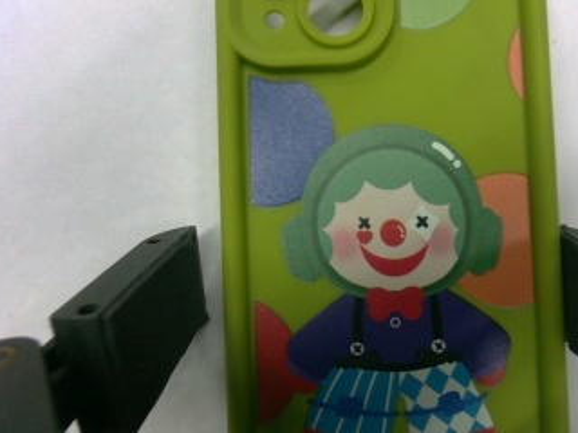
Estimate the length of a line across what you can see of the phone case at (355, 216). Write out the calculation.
Actual size ~ 7.6 cm
Endpoints: (223, 220), (555, 212)
Size in pixels = sqrt((555 - 223)**2 + (220 - 212)**2) = 332 px
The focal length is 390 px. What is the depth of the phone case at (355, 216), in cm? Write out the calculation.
Depth = focal length * actual size / size in pixels = 390 * 7.6 / 332 = 8.9 cm
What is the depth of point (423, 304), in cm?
9.1
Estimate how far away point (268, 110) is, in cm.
9.4
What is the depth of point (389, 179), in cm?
9.2
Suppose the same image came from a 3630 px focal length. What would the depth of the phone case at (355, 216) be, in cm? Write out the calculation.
Depth = focal length * actual size / size in pixels = 3630 * 7.6 / 332 = 83.1 cm
